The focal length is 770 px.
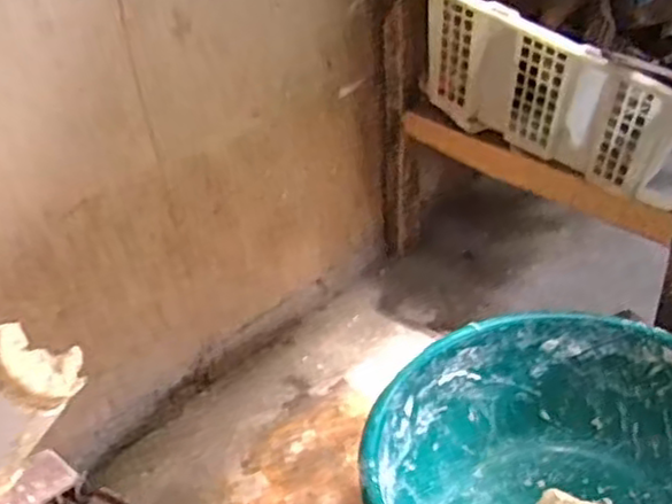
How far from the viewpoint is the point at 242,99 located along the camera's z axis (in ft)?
3.237

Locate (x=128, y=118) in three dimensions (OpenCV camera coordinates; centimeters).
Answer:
(-20.8, -13.2, 88.5)

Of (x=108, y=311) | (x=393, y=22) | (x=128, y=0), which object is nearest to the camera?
(x=128, y=0)

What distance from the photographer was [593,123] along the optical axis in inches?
35.04

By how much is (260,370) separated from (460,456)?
1.117 feet

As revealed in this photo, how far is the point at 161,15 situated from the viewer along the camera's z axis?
2.874 feet

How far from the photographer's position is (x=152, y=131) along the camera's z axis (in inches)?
35.91

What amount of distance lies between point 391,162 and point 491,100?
25.8 centimetres

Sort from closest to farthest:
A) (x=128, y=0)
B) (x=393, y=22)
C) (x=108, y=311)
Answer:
1. (x=128, y=0)
2. (x=108, y=311)
3. (x=393, y=22)

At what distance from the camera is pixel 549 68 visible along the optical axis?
2.898ft

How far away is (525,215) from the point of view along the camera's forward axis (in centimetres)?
132.8

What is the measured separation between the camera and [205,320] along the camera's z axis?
1.064 metres

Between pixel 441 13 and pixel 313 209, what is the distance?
32.5 centimetres

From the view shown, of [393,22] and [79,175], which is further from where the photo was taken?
[393,22]

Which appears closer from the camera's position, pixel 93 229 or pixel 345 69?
pixel 93 229

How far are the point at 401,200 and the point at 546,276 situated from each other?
0.271 meters

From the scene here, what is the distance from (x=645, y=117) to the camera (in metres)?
0.839

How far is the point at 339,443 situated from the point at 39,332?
0.369 m

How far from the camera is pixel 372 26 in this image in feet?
3.549

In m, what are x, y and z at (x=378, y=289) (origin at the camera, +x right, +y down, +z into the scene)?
(0.070, 0.062, 1.251)

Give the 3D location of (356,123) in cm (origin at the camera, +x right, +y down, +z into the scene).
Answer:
(3.5, -17.6, 113.7)

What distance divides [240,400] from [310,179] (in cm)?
31.6

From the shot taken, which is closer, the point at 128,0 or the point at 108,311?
the point at 128,0
